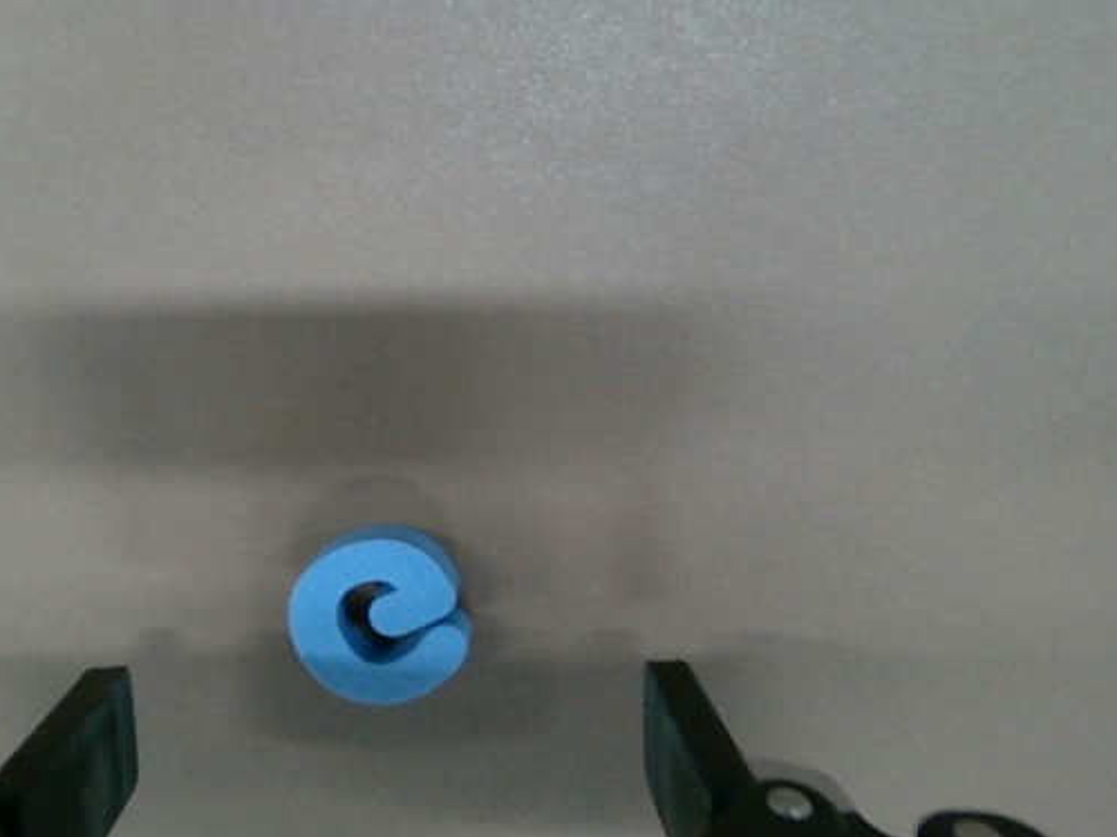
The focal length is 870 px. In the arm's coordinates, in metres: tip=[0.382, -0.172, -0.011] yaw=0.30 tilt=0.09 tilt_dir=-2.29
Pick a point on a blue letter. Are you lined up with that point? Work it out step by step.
Blue letter: at (374, 614)
Going straight down, the gripper lands at: (391, 676)
Gap right in the image ~ -0.003 m
Gap up in the image ~ 0.015 m
Image right, in the arm's axes = (cos(yaw), sin(yaw)) = (cos(0.30), sin(0.30)) = (0.955, 0.296)
Image up, in the arm's axes = (-sin(yaw), cos(yaw)) = (-0.296, 0.955)
Move = gap right * image right + gap up * image up = -0.003 * (0.955, 0.296) + 0.015 * (-0.296, 0.955) = (-0.007, 0.013) m
Goal = tip + move = (0.382, -0.172) + (-0.007, 0.013) = (0.375, -0.159) m
Length of the move = sqrt((-0.007)**2 + 0.013**2) = 0.015 m
Lined up (within 0.02 m)? 0.015 < 0.02, so yes
